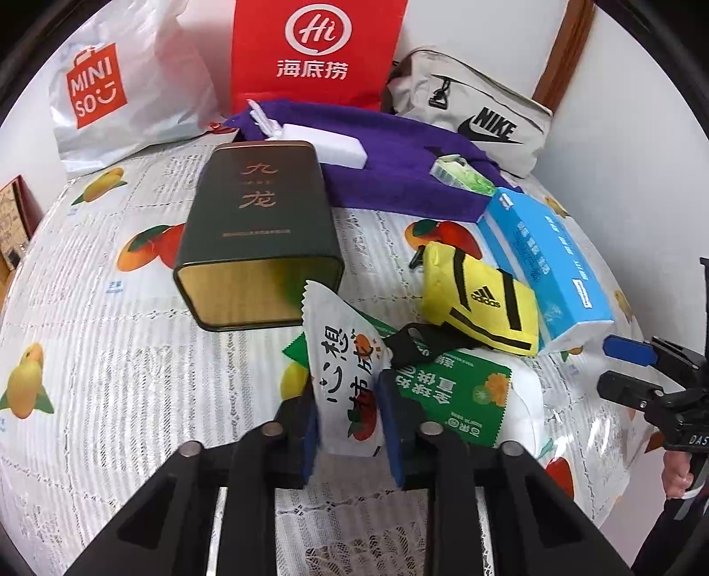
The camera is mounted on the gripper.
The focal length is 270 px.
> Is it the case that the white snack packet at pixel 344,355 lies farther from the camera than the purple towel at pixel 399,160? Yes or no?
No.
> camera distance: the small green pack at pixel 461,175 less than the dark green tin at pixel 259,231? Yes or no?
No.
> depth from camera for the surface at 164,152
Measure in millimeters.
It's about 248 millimeters away.
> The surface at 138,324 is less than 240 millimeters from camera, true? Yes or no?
Yes.
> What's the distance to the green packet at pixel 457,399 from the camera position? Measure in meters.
Looks like 0.128 meters.
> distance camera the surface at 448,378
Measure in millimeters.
Depth: 138 millimeters.
